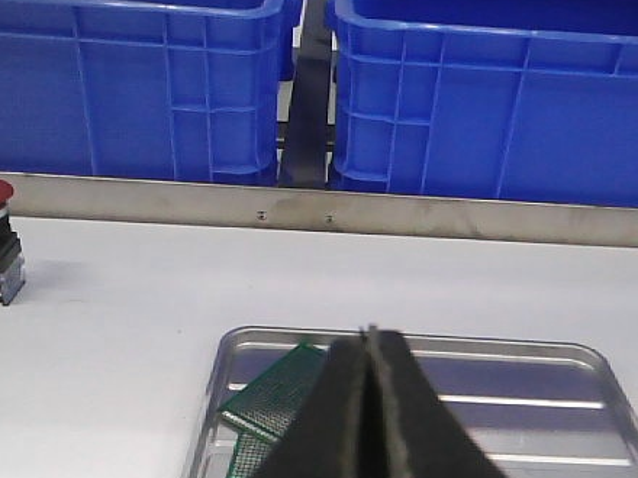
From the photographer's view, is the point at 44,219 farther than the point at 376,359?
Yes

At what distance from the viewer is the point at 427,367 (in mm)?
437

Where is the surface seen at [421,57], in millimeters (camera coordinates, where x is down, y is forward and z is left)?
(-135, 519, -76)

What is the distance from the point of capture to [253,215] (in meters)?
0.596

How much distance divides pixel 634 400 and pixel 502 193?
21.7 centimetres

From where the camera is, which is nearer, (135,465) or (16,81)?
(135,465)

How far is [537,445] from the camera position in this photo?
38.1 cm

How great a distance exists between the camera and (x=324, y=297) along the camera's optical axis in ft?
1.662

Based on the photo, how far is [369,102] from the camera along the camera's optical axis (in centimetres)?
54.6

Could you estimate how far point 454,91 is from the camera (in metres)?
0.536

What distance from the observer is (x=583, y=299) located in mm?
519

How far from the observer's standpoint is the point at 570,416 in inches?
15.84

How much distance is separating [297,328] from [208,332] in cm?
5.9

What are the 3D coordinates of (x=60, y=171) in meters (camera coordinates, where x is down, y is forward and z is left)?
(-0.056, 0.594, 0.210)

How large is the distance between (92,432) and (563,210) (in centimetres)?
39.6

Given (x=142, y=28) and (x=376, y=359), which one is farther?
(x=142, y=28)

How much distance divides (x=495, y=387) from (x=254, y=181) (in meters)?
0.269
